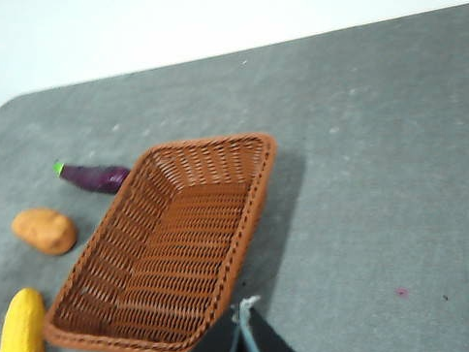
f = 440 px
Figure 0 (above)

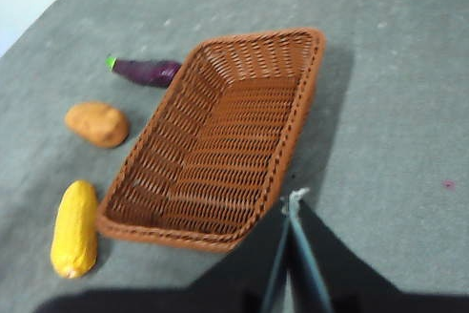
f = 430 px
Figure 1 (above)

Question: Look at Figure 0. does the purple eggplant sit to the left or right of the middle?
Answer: Left.

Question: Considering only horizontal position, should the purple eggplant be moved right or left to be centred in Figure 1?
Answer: Right.

